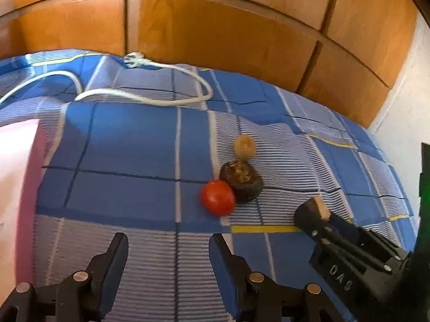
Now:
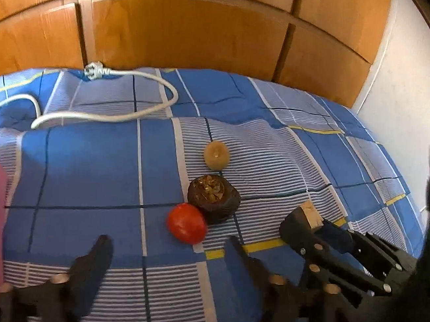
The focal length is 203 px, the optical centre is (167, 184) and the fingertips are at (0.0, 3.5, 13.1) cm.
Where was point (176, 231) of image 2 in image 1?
[208, 202]
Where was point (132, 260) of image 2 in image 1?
[166, 224]
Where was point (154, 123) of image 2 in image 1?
[191, 112]
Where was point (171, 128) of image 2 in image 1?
[206, 118]
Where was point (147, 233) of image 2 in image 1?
[181, 202]
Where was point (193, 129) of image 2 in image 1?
[225, 122]
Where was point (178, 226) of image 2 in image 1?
[210, 199]
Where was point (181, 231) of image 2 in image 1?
[213, 203]
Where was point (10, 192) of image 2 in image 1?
[48, 154]
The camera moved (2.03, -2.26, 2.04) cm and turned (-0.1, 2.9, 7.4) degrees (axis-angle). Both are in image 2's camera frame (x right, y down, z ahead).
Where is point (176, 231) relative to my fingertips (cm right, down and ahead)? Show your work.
Match in image 1: (208, 202)
Lens distortion: small
With the camera's turn undone = (208, 202) rotated by (0.1, -2.9, -7.4) degrees = (199, 197)
Parallax in y = 197 - 231 = -34 px
Pixels from centre = 197 - 184 = 13 px
Depth = (focal length × move down - pixels from centre × move ahead) / parallax = (203 × (-2.26) - 13 × 2.04) / (-34) = (-458.78 - 26.52) / (-34) = -485.3 / (-34) = 14.3 cm
Right of the camera = (x - centre x) × depth / focal length = (176 - 167) × 14.3 / 203 = 0.6 cm
Down from the camera = (y - centre y) × depth / focal length = (231 - 184) × 14.3 / 203 = 3.3 cm
From the fingertips = (right, down, depth) - fingertips = (0.6, 3.3, 14.3) - (0.0, 3.5, 13.1) = (0.6, -0.2, 1.2) cm
Would closing now pinch that exact spot? maybe
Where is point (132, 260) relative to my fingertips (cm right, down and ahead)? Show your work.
Match in image 1: (166, 224)
Lens distortion: too large to triangulate
Depth ≈ 13.6 cm
Right of the camera ≈ -2.5 cm
Down from the camera ≈ 5.4 cm
From the fingertips = (right, down, depth) - fingertips = (-2.5, 5.4, 13.6) - (0.0, 3.5, 13.1) = (-2.5, 1.9, 0.5) cm
Would closing now pinch that exact spot? no
